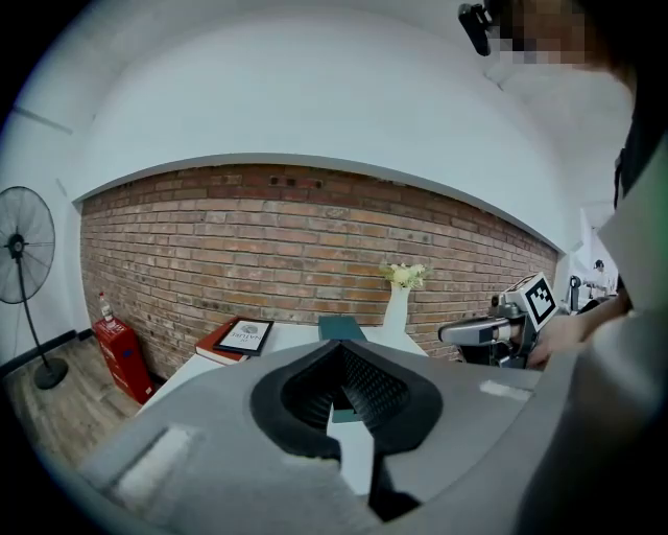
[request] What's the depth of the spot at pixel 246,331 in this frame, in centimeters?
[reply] Roughly 49.0 cm.
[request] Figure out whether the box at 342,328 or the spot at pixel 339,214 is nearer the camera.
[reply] Going with the box at 342,328.
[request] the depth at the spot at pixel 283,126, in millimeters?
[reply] Somewhere near 463 mm.
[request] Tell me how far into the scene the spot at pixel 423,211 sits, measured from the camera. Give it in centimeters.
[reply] Close to 70.3 cm.
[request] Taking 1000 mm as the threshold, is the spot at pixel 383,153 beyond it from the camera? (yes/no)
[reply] no
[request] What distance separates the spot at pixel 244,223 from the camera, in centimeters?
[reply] It's roughly 62.4 cm from the lens.
